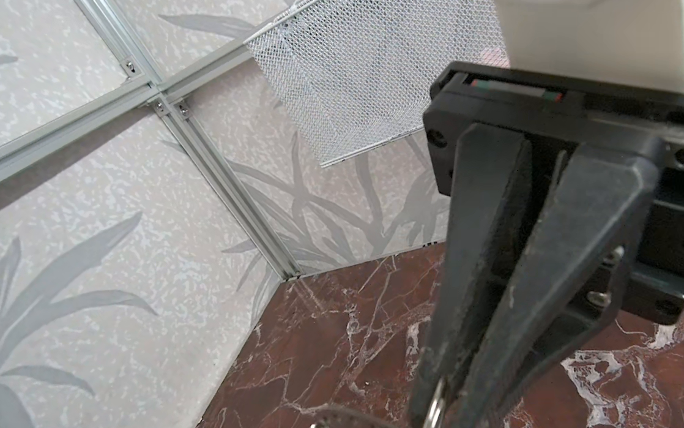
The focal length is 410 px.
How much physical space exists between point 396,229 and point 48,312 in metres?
0.51

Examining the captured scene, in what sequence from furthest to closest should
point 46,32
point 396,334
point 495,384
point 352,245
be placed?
point 352,245
point 46,32
point 396,334
point 495,384

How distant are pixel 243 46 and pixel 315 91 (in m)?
0.15

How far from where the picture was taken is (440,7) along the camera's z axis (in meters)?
0.51

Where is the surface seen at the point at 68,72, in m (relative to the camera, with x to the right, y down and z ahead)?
(-0.373, -0.182, 0.676)

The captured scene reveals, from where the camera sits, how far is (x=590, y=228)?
91mm

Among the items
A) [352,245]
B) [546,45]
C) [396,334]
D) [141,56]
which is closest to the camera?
[546,45]

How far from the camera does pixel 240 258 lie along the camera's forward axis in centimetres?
83.6

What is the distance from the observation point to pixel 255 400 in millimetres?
605

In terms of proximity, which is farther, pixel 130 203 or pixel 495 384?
pixel 130 203

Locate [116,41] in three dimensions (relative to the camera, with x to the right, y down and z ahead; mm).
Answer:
(-335, -245, 730)

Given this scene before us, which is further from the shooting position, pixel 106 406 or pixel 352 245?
pixel 352 245

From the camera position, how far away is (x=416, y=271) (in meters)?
0.64

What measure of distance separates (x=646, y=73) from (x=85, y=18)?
79.9cm

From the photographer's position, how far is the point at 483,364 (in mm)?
93

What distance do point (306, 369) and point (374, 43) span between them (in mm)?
431

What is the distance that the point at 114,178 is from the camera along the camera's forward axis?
689 millimetres

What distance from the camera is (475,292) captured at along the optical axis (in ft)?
0.34

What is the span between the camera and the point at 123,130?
2.357 feet

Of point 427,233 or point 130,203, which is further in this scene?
point 427,233

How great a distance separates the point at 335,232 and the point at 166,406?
0.38 metres

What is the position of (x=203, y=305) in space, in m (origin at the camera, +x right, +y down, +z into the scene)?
(-0.225, 0.149, 0.748)

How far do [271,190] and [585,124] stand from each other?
74.8 centimetres
